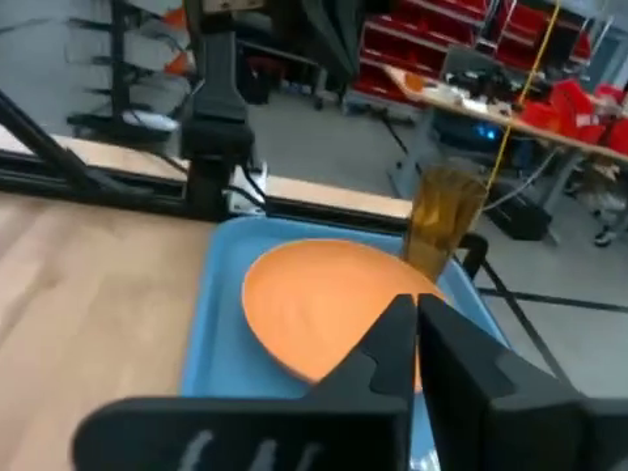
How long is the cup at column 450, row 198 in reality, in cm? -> 14.2 cm
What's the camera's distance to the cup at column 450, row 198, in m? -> 0.515 m
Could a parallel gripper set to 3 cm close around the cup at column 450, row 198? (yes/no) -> no
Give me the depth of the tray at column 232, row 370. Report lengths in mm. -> 387 mm
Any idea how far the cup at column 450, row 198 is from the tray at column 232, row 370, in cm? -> 30.8 cm
